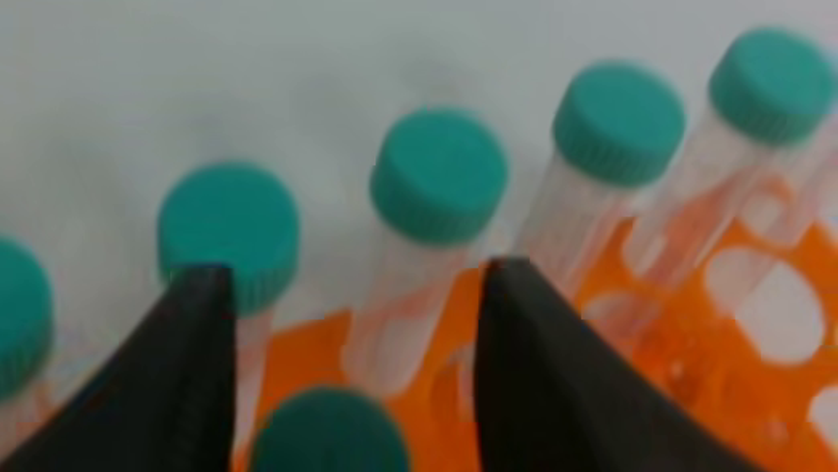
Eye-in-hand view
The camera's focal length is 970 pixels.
In the tool frame, the up-or-down offset from the tool line to the test tube located at (618, 124) is 0.8 centimetres up.
To grasp the test tube located at (618, 124), the jaws have to slide right.
The camera is separated from the test tube located at (618, 124) by 16.2 centimetres.
